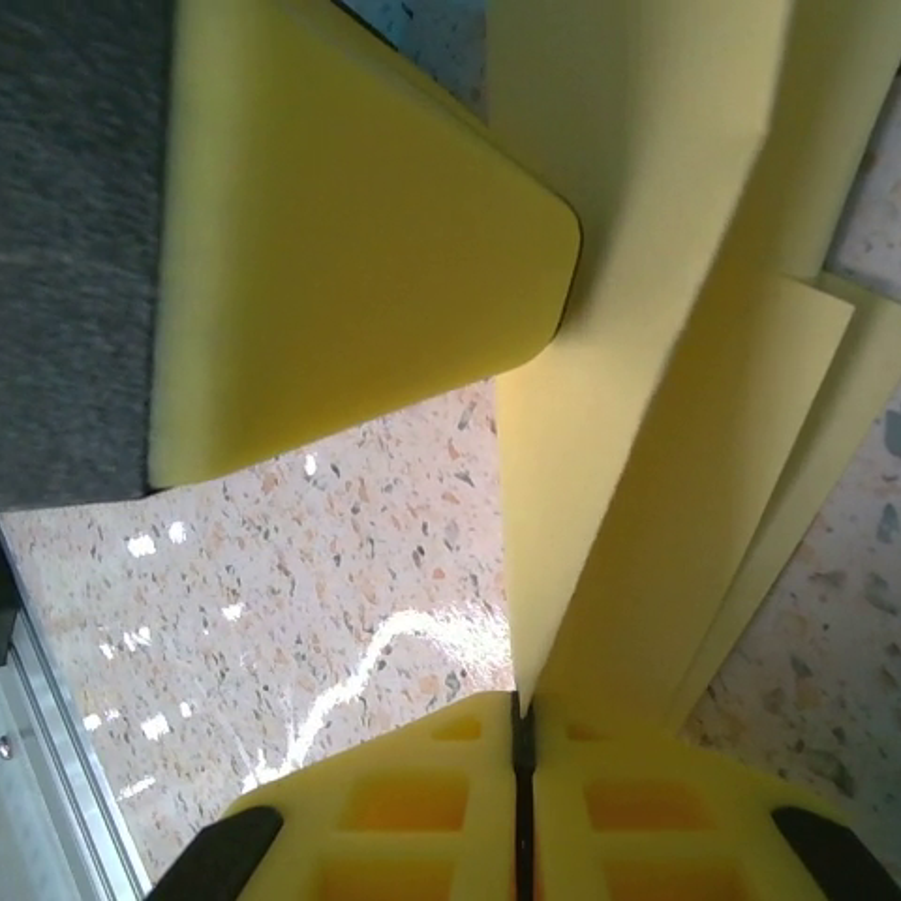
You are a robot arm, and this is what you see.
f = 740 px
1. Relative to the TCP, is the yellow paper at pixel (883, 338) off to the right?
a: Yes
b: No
a
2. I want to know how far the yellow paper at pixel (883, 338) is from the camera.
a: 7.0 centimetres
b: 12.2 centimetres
a
